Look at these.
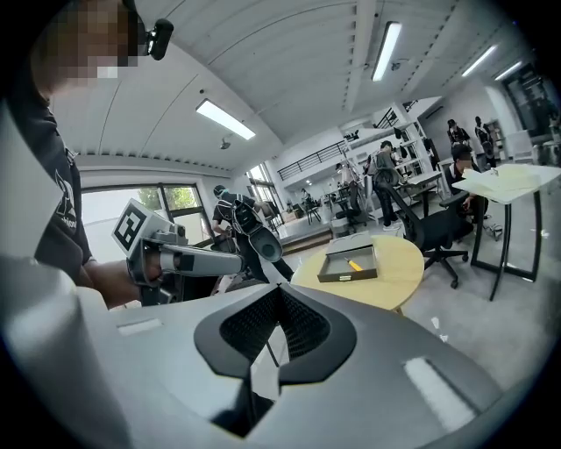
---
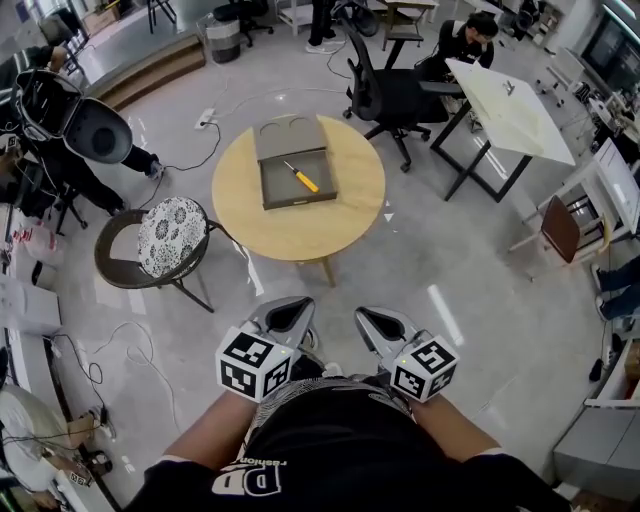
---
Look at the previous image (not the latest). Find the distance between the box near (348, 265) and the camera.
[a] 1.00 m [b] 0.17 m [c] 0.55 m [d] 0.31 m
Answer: c
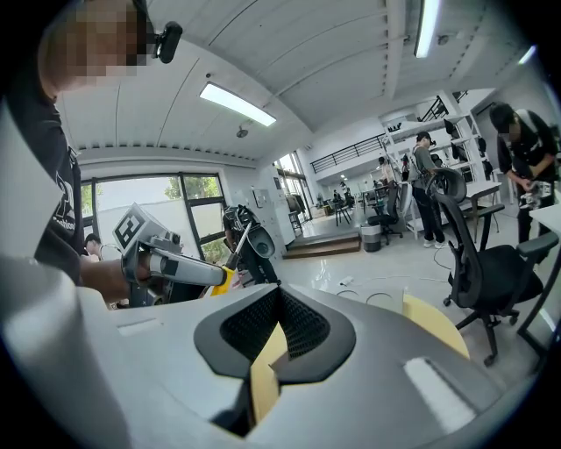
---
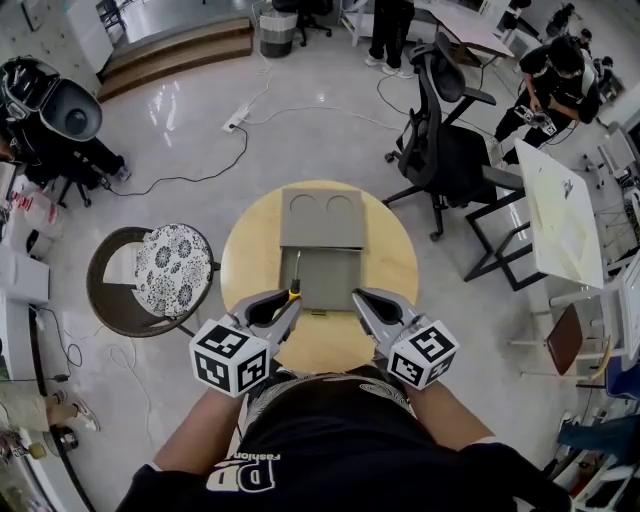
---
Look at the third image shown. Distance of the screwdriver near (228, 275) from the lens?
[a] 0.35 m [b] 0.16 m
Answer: b
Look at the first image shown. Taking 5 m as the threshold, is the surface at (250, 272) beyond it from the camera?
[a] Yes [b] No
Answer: b
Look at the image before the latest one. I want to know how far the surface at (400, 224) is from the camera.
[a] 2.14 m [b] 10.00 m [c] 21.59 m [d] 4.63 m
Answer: a
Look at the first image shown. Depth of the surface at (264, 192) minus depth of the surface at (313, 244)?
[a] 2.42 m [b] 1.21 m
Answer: a
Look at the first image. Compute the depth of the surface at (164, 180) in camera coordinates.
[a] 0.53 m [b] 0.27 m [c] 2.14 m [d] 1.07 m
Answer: c
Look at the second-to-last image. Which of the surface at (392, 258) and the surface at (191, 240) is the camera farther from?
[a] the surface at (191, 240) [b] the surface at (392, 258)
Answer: a
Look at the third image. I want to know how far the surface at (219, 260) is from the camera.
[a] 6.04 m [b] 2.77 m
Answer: b
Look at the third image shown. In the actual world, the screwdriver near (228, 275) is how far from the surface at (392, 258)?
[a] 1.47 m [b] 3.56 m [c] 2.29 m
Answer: c
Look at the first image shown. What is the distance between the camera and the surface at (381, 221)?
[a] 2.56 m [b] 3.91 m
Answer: a
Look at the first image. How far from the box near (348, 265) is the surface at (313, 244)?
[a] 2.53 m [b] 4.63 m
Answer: a
